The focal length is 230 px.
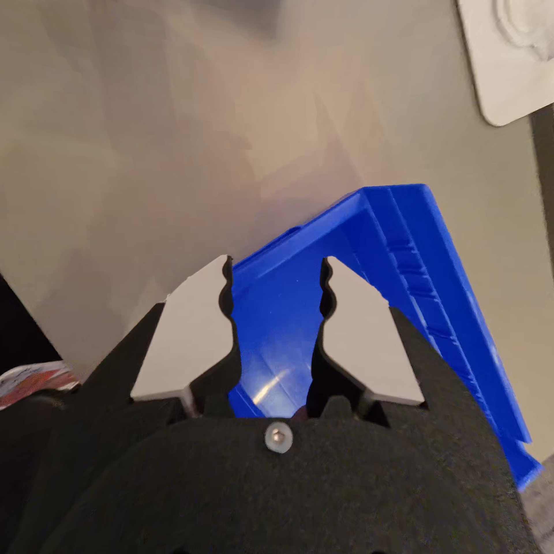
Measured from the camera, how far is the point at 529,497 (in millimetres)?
1603

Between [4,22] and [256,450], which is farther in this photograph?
[4,22]

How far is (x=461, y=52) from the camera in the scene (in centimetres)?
25.7

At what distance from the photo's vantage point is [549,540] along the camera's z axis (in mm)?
1737

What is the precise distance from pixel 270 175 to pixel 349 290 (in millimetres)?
168

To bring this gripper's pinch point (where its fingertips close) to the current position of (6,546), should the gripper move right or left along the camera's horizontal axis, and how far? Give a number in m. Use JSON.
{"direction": "left", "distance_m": 0.196}

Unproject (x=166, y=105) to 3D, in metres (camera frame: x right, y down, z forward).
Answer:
(-0.093, -0.145, 0.197)

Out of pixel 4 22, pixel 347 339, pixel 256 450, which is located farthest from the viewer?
pixel 4 22

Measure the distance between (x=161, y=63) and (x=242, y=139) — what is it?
8.4cm

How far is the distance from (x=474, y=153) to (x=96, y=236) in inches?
16.17

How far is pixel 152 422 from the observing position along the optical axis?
0.054 m

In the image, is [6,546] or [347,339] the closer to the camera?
[347,339]

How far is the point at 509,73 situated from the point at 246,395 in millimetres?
468

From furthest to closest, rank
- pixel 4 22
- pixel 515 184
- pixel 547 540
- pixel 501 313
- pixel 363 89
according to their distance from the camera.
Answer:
pixel 547 540 > pixel 501 313 > pixel 515 184 > pixel 363 89 > pixel 4 22

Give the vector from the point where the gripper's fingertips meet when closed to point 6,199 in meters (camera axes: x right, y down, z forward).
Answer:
(-0.208, -0.049, 0.035)

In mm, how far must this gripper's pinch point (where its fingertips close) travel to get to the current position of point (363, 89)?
220

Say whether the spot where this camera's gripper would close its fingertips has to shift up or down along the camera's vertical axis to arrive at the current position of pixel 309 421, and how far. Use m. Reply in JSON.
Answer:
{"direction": "down", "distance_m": 0.043}

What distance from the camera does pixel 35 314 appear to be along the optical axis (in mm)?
192

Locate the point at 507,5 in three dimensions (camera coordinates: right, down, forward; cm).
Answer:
(25.0, -29.4, 25.2)

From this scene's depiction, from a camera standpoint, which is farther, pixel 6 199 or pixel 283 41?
pixel 283 41

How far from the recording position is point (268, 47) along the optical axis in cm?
21.1

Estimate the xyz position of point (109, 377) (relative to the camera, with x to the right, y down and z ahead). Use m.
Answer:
(-0.046, 0.028, 0.064)

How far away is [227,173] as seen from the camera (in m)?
0.215

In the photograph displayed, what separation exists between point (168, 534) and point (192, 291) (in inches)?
2.79

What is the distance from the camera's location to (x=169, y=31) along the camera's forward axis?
19.1 cm

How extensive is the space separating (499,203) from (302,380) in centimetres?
33.0

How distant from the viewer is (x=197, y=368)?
0.067 meters
